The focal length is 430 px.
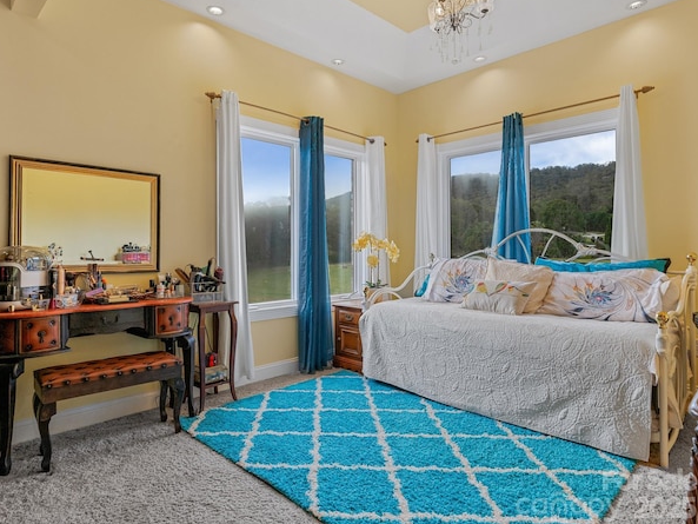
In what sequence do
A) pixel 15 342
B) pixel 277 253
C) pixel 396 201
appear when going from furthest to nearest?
pixel 396 201
pixel 277 253
pixel 15 342

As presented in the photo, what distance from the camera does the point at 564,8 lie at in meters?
3.40

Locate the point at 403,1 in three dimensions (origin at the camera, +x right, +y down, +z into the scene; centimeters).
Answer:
(48, -231, 377)

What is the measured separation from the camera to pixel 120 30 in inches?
114

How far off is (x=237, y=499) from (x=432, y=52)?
4141 mm

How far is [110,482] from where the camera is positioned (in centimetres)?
210

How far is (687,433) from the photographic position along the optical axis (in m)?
2.55

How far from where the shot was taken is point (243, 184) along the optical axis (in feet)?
11.9

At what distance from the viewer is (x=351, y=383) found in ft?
11.9

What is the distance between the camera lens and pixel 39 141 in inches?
102

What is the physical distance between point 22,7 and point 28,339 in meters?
1.93

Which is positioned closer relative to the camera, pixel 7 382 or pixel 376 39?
pixel 7 382

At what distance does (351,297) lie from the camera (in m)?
4.57

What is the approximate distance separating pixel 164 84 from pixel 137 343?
74.4 inches

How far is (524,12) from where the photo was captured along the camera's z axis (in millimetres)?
3585

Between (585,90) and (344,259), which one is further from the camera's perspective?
(344,259)

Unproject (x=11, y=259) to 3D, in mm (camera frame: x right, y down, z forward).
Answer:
(-1870, -14, 2360)

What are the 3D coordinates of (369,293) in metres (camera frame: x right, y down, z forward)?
(0.19, 0.30, 4.01)

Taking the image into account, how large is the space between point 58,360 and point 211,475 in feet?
4.40

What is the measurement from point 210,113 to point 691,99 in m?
3.57

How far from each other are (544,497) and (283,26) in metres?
3.64

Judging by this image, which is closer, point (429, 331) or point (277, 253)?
point (429, 331)

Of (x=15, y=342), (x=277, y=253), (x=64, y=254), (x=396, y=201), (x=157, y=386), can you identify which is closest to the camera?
(x=15, y=342)
